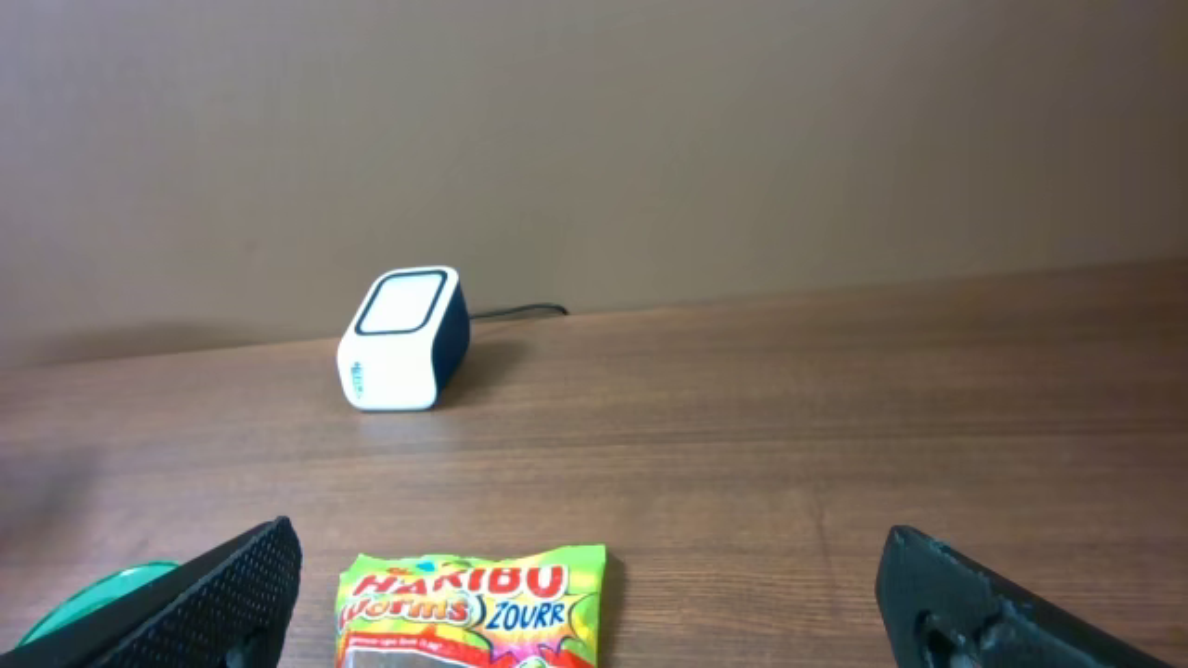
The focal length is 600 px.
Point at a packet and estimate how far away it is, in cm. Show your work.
Position in the image: (439, 609)
Endpoints: (336, 606), (598, 606)
Size in pixels = 598 − 336 = 262 px
Physical size ≈ 12.6 cm
Distance = focal length × physical size ÷ size in pixels = 600 × 12.6 ÷ 262 = 28.9 cm
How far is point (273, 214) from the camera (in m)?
0.64
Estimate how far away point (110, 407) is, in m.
0.62
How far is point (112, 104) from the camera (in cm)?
59.6
